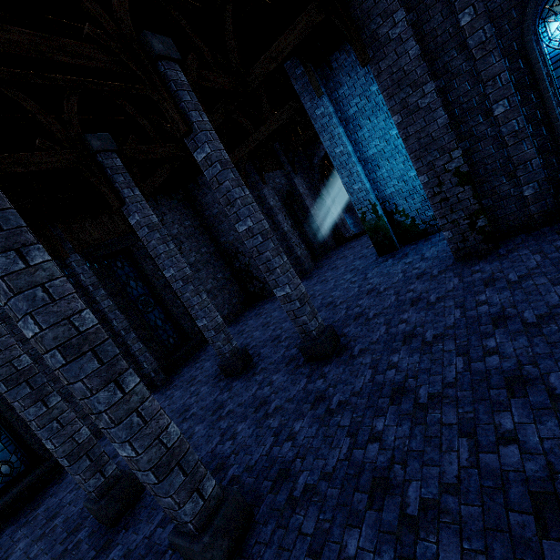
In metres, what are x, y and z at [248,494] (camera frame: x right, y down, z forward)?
(-0.46, 3.12, 4.19)

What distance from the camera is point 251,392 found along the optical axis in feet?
23.0

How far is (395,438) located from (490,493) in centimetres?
117

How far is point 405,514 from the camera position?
2894 mm

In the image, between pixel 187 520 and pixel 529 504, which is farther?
pixel 187 520

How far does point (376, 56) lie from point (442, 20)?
1417 mm

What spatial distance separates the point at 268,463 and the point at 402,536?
90.3 inches

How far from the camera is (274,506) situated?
12.4 feet

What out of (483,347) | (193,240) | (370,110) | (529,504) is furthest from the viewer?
(193,240)

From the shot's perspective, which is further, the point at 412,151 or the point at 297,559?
the point at 412,151

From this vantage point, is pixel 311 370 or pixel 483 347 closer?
pixel 483 347

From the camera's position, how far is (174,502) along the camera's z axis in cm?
326

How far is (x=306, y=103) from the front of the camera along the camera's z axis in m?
10.6

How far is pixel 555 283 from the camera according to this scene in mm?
4827

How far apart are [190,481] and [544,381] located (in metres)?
4.34

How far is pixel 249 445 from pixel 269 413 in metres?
0.73

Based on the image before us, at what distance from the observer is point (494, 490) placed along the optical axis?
269cm

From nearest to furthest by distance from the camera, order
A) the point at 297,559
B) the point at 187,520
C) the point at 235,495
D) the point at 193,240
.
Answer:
the point at 297,559
the point at 187,520
the point at 235,495
the point at 193,240

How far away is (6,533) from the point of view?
277 inches

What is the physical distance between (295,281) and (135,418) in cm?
406

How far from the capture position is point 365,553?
2778 mm

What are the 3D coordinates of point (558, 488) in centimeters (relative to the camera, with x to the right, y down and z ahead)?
(240, 180, 246)

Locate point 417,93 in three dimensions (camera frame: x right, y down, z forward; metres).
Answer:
(3.08, -4.17, 6.52)
